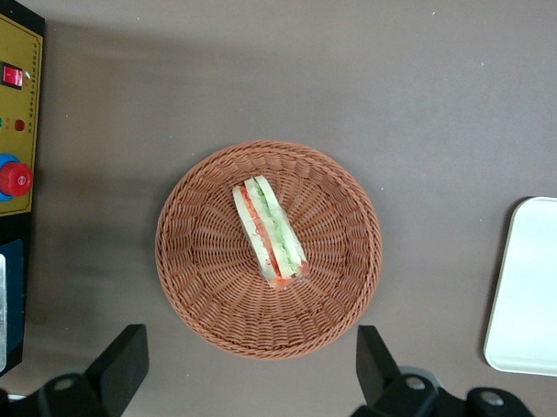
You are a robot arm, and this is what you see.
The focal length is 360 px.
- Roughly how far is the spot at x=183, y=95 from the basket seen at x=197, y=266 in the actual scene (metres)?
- approximately 0.237 m
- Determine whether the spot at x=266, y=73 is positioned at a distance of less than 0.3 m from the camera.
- no
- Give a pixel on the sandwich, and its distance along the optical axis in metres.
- x=267, y=231, 0.426 m
